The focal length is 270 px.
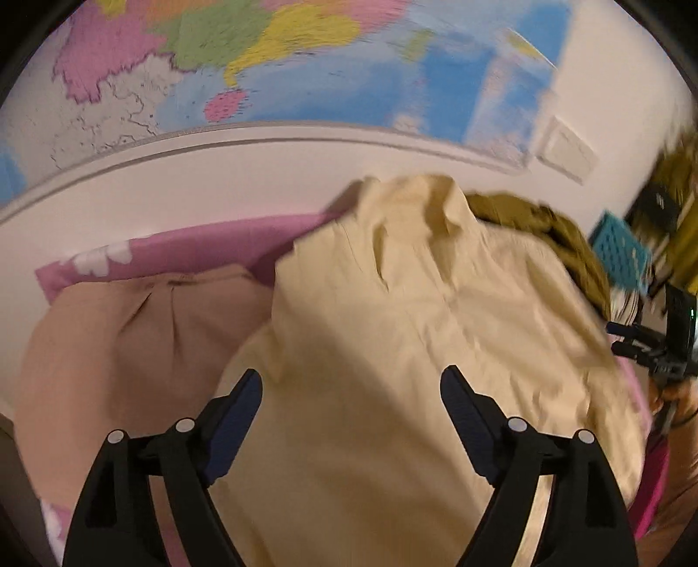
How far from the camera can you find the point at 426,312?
0.25m

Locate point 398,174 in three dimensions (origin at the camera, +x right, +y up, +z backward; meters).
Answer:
(0.060, 0.153, -0.302)

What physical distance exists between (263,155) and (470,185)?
29.3cm

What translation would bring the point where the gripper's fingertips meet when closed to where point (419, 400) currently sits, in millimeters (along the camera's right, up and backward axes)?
(55, -45, -62)

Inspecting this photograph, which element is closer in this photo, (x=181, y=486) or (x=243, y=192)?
(x=181, y=486)

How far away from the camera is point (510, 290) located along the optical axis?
300 mm

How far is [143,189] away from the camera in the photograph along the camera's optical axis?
20.1 centimetres

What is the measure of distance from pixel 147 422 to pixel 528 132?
56.3cm

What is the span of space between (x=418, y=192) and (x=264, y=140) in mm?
205

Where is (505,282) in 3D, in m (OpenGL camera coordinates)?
(0.206, 0.020, -0.308)

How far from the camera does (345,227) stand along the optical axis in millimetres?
276

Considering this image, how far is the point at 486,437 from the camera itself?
0.07 m

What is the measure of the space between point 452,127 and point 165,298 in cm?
36.4

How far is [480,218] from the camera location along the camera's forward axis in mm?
354

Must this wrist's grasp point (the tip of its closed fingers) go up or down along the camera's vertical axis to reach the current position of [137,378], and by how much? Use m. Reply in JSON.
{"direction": "down", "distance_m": 0.031}

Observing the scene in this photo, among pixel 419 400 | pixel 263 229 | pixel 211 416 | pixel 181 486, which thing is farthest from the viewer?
pixel 263 229

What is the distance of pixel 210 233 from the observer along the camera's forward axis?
267 millimetres

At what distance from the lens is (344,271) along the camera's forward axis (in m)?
0.26

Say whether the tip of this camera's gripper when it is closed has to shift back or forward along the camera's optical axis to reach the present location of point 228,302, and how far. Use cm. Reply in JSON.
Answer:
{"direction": "forward", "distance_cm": 9.1}

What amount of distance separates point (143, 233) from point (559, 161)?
0.66m

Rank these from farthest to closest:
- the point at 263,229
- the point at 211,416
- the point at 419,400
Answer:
the point at 263,229 → the point at 419,400 → the point at 211,416

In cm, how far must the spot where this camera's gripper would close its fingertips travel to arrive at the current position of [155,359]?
16.8

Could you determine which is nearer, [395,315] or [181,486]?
[181,486]

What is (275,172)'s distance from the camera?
0.25 m

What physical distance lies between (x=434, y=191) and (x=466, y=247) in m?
0.09

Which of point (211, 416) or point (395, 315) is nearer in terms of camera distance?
point (211, 416)

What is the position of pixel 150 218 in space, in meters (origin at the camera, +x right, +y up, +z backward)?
(-0.223, 0.089, -0.230)
